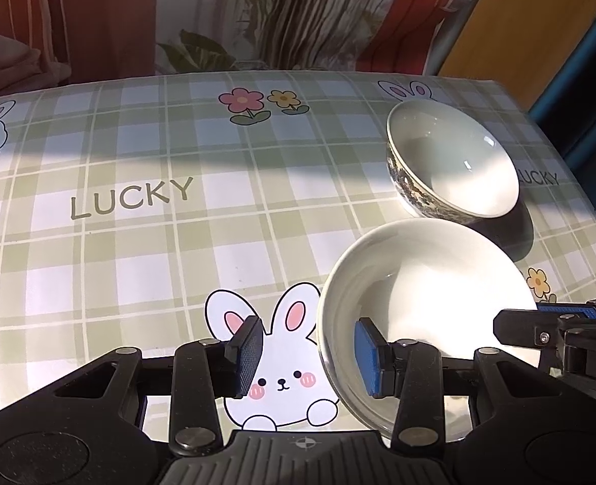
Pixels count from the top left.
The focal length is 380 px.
How far does the camera sit from the white plate at (430, 298)? -> I'd say 198 mm.
What's the camera depth reading for the white bowl at (453, 166)? -> Around 280 mm.
How far away from the viewer does point (526, 134) sit? -> I'd estimate 386 mm.
How far away from the viewer does point (492, 269) sit? -> Approximately 185 mm.
How far is the white plate at (430, 298) to the white bowl at (453, 166)? -> That's roughly 133 mm.
